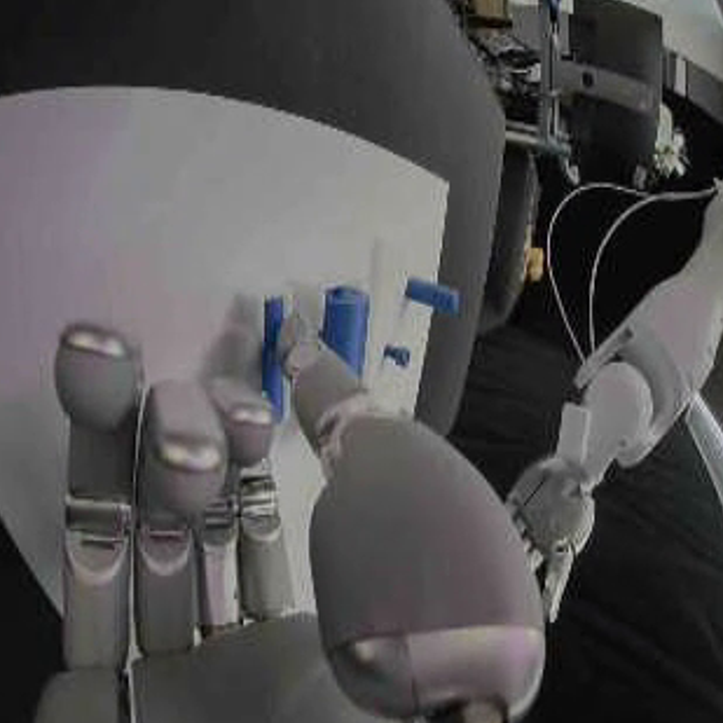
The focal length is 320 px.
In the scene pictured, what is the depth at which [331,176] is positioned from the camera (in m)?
0.160

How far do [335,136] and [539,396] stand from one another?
213.1cm

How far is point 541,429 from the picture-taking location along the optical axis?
1640 millimetres

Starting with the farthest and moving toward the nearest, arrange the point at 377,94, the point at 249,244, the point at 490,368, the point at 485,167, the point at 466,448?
the point at 490,368 > the point at 466,448 > the point at 485,167 > the point at 377,94 > the point at 249,244

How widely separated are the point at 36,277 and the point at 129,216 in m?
0.034

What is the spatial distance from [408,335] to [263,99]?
21.6 cm

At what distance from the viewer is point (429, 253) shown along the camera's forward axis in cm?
30.4

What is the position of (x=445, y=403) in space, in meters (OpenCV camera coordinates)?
(0.166, 0.062, 0.613)

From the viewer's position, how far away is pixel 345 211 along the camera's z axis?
0.176 metres

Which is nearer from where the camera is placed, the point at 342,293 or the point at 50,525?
the point at 50,525

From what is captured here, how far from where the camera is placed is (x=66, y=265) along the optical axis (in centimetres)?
6.5

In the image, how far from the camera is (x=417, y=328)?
0.329 meters

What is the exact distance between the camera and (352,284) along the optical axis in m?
0.197

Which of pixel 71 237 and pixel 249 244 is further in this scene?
pixel 249 244

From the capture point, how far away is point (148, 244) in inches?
3.46

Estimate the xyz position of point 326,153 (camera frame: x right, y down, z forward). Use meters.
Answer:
(-0.014, -0.087, 0.153)

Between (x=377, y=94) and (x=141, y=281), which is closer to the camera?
(x=141, y=281)

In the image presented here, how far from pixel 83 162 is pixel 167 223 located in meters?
0.034

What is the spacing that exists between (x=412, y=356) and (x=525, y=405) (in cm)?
173.9

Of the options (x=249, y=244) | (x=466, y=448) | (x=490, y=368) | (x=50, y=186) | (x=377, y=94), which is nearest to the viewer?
(x=50, y=186)

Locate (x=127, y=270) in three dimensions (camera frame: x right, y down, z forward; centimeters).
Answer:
(-7.4, -2.8, 8.3)

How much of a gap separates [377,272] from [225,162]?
0.429 ft

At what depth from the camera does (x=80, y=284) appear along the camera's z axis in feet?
0.230
